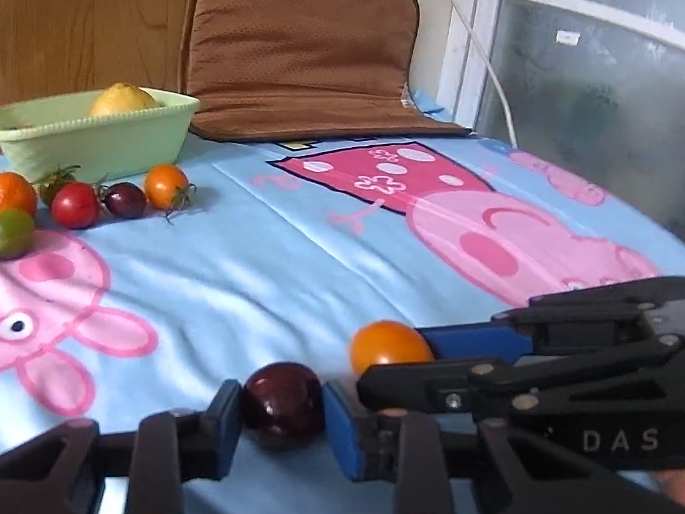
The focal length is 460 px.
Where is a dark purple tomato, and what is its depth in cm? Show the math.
Location: (284, 404)
Endpoints: (277, 363), (287, 448)
Size in pixels = sqrt((287 - 277)^2 + (448 - 363)^2) = 86 px
True size: about 2.8 cm
Distance from the camera = focal length * true size / size in pixels = 460 * 2.8 / 86 = 15.0 cm
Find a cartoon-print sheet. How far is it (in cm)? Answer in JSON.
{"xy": [278, 261], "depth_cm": 25.3}
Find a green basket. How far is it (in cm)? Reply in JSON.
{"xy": [92, 136], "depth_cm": 30.2}
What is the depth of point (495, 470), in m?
0.077
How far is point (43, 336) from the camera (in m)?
0.183
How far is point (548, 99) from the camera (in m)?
0.614
